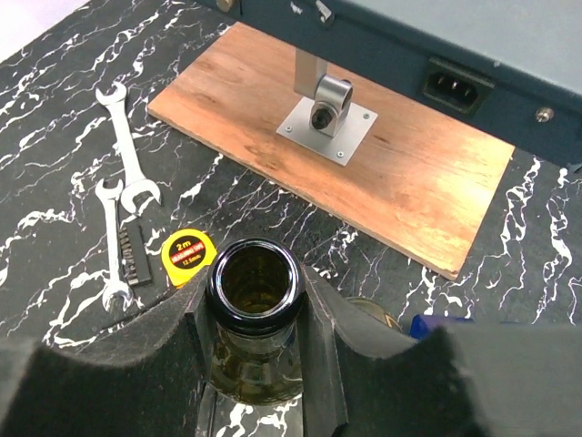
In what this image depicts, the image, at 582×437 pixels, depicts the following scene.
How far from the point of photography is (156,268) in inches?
16.81

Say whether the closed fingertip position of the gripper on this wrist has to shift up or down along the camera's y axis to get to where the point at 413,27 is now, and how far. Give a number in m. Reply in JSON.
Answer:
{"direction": "up", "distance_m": 0.104}

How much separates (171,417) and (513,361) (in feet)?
0.207

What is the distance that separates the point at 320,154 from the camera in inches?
19.60

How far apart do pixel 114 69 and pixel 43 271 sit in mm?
318

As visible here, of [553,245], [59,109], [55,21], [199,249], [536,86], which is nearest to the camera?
[536,86]

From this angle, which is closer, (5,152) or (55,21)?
(5,152)

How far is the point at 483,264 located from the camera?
1.503 ft

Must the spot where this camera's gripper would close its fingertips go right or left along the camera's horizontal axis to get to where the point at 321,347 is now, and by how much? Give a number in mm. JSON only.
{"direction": "right", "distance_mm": 26}

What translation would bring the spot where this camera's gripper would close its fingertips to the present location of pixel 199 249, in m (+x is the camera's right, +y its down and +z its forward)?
(-0.080, 0.015, 0.271)

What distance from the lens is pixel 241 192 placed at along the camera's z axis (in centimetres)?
48.1

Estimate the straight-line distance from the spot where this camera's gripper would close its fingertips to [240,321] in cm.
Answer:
3.6

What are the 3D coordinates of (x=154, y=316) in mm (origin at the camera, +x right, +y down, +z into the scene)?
(-33, 23, 92)

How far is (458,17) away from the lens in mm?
180

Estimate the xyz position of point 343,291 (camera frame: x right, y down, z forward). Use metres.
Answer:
(0.056, 0.079, 0.431)

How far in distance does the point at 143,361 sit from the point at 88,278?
413 mm

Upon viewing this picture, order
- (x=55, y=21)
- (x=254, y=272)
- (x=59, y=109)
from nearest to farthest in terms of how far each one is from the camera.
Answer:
(x=254, y=272) → (x=59, y=109) → (x=55, y=21)

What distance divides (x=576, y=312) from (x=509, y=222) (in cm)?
11.6

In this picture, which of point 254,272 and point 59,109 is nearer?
point 254,272

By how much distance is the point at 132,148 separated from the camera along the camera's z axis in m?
0.495

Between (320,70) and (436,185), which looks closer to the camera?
(320,70)

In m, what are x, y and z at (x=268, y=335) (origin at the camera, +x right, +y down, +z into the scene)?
(-0.007, 0.035, 0.119)

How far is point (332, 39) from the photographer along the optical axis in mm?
209

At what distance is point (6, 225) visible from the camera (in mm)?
438

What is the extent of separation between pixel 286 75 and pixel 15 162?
1.245 ft

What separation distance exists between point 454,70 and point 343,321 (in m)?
0.144

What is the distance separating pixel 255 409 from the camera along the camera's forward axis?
367 mm
